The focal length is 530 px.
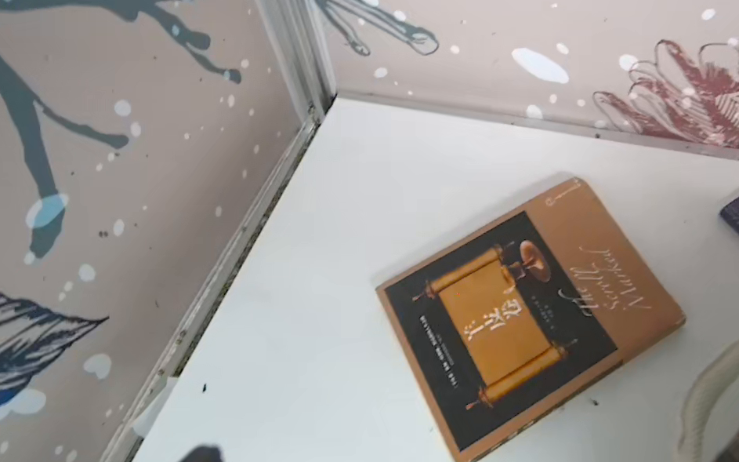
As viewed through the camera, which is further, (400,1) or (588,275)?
(400,1)

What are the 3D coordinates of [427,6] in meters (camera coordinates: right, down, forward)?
(0.062, -0.219, 0.527)

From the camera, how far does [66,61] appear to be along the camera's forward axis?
0.394 meters

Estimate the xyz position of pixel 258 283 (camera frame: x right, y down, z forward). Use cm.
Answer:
(-9.4, 4.1, 50.8)

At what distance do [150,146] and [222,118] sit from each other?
0.087 m

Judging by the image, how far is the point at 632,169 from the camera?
0.492 meters

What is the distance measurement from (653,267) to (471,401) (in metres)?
0.195

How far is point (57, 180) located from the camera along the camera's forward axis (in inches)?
16.14

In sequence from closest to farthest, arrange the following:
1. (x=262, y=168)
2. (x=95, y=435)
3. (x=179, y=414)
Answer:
(x=179, y=414) → (x=95, y=435) → (x=262, y=168)

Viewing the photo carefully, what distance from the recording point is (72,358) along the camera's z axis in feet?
1.491

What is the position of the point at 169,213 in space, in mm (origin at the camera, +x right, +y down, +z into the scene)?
(-172, -18, 514)

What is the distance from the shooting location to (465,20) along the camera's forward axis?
52.3cm

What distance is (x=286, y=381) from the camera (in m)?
0.451

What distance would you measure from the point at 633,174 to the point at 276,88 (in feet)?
1.314

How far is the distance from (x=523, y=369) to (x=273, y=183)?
35.6cm

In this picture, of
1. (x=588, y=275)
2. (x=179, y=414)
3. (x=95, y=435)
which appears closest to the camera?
(x=588, y=275)

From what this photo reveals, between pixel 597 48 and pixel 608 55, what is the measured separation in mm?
14

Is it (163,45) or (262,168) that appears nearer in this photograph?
(163,45)

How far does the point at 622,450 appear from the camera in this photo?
14.41 inches

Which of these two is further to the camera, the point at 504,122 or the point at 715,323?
the point at 504,122

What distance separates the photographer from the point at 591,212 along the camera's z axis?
17.49 inches

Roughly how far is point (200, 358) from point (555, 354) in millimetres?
289

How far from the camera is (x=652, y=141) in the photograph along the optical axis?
1.705 ft
